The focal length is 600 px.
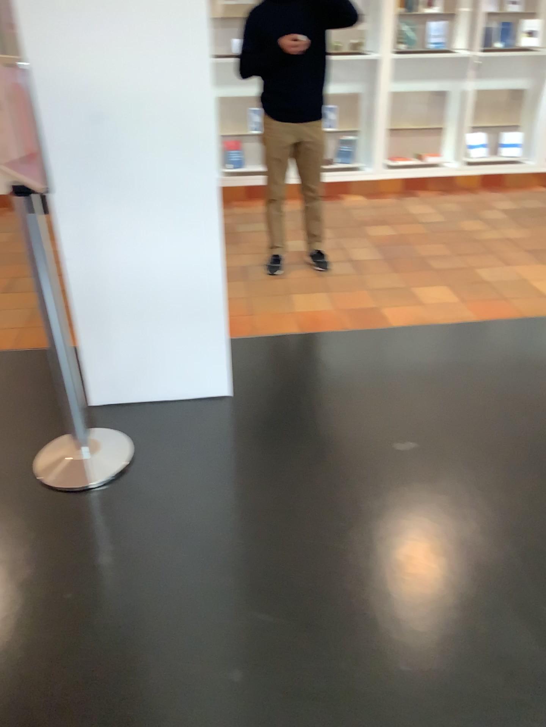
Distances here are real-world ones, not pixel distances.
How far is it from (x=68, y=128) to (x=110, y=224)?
1.16ft

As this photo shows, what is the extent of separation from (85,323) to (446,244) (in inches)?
114

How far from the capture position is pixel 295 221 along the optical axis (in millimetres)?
4707

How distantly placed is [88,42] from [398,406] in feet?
5.86

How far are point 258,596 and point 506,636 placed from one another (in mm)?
677

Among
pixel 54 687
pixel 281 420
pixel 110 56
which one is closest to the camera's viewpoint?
pixel 54 687

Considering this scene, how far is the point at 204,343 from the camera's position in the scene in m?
2.52

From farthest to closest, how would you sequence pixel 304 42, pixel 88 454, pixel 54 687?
pixel 304 42 > pixel 88 454 > pixel 54 687

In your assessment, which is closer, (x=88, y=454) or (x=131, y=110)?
(x=131, y=110)

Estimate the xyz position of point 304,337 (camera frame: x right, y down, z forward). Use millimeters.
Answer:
(169, -92, 3127)

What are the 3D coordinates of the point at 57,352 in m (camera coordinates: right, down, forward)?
(-0.71, -0.01, 1.98)

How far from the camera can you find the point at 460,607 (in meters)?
1.69

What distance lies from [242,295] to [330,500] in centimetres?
181

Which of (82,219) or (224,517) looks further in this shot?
(82,219)

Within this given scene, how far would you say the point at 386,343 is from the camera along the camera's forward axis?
3.06 metres

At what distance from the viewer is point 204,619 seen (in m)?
1.66

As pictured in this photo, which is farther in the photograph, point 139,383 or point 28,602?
point 139,383

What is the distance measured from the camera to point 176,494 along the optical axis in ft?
6.91

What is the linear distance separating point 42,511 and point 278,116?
2.48 metres

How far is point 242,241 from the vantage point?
4.55m

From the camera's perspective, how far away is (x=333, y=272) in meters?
3.91

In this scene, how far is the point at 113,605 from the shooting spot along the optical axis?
170 cm

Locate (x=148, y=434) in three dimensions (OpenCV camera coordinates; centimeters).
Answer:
(-50, 32, 243)
